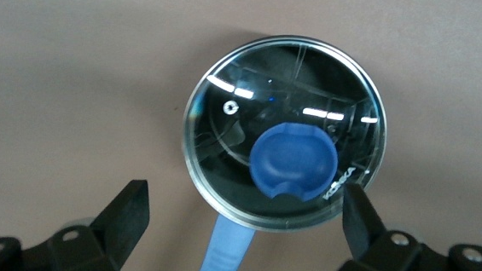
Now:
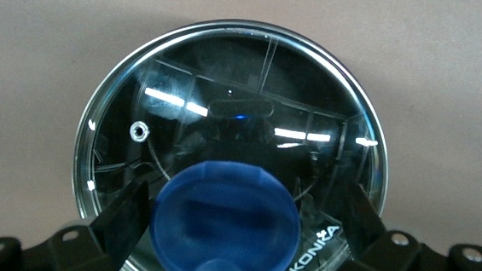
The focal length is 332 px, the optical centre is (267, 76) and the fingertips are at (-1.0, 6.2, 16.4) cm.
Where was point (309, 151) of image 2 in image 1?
[328, 125]
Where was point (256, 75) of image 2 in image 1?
[290, 70]
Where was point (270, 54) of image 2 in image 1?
[301, 56]
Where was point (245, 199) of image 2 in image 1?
[305, 145]
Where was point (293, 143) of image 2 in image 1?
[317, 120]
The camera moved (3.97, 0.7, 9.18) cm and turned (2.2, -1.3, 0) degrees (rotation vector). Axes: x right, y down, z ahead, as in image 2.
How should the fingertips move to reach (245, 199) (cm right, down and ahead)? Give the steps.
Same point in image 1: (305, 145)
Lens distortion: small
Corrected for the turn = (305, 145) rotated by (-2.2, 1.3, 0) degrees = (313, 159)
Parallax in x = 313 - 245 = 68 px
Pixels from centre = 313 - 267 = 46 px
Depth = (focal length · move right - pixels from centre · move ahead) / parallax = (332 · 3.97 - 46 · 9.18) / 68 = (1318.04 - 422.28) / 68 = 895.76 / 68 = 13.2 cm
Right of the camera = (x - centre x) · depth / focal length = (245 - 267) · 13.2 / 332 = -0.9 cm
Down from the camera = (y - centre y) · depth / focal length = (199 - 76) · 13.2 / 332 = 4.9 cm
Offset = (right, down, depth) - fingertips = (-0.9, 4.9, 13.2) - (-1.0, 6.2, 16.4) = (0.1, -1.3, -3.2) cm
Would closing now pinch that exact spot? maybe
